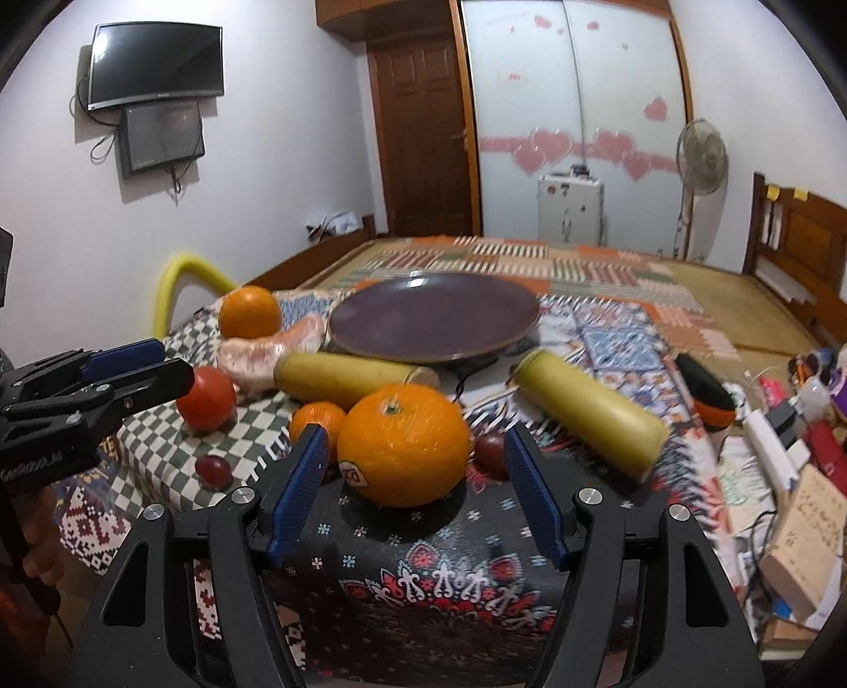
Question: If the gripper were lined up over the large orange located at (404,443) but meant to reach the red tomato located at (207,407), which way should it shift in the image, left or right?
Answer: left

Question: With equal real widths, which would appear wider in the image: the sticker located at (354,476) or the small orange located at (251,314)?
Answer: the sticker

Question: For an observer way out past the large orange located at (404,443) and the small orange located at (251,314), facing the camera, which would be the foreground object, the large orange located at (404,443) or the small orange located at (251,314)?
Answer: the small orange

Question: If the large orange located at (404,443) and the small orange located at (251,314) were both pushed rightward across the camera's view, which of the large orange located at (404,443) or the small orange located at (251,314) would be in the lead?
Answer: the large orange

